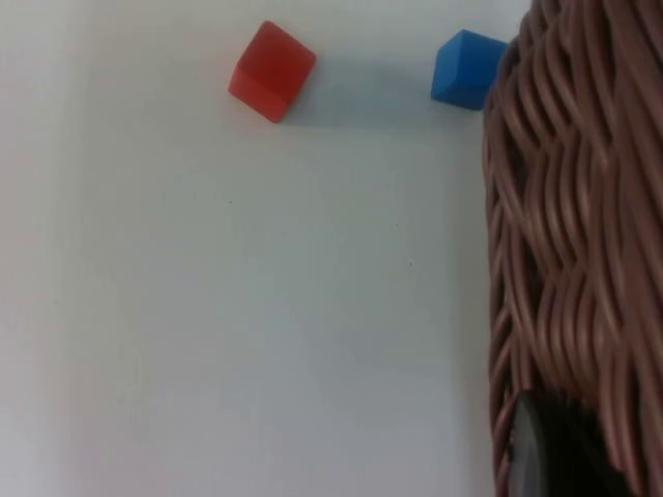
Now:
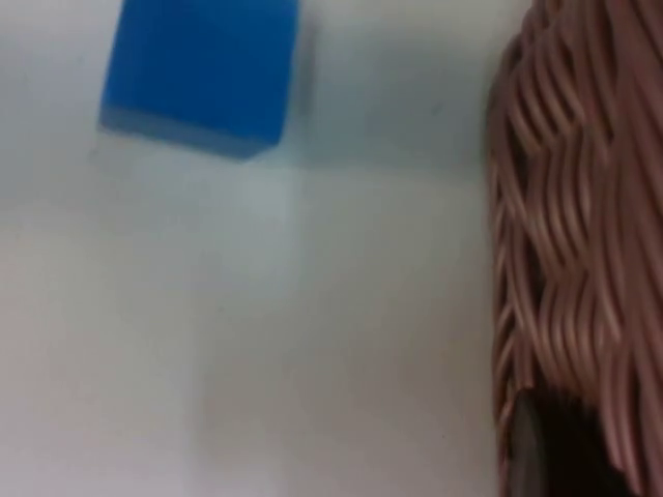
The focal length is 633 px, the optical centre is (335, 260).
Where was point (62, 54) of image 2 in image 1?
[409, 85]
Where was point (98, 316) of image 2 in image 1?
[427, 175]
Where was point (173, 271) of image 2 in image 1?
[449, 161]
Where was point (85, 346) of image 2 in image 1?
[424, 185]
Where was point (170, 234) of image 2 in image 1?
[447, 148]
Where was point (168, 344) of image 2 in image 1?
[450, 187]
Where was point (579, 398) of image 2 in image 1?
on the gripper
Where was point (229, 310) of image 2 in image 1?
[469, 176]
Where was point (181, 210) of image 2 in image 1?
[450, 139]
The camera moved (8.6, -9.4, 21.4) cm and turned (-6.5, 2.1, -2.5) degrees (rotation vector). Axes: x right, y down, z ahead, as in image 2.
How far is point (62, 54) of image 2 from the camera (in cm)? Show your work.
Match in image 1: (409, 85)
Lens distortion: small
Corrected for the turn = (409, 85) rotated by (6.5, -2.1, 2.5) degrees = (397, 9)
Disparity in x = 397 - 62 = 335 px
Pixels from centre = 397 - 335 = 62 px
Depth = (focal length * move right - pixels from centre * move ahead) / disparity = (633 * 8.6 - 62 * 21.4) / 335 = (5443.8 - 1326.8) / 335 = 4117 / 335 = 12.3 cm
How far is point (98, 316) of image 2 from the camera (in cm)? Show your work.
Match in image 1: (427, 175)
Lens distortion: small
Corrected for the turn = (427, 175) rotated by (6.5, -2.1, 2.5) degrees = (410, 105)
Disparity in x = 410 - 98 = 312 px
Pixels from centre = 410 - 335 = 75 px
Depth = (focal length * move right - pixels from centre * move ahead) / disparity = (633 * 8.6 - 75 * 21.4) / 312 = (5443.8 - 1605) / 312 = 3838.8 / 312 = 12.3 cm
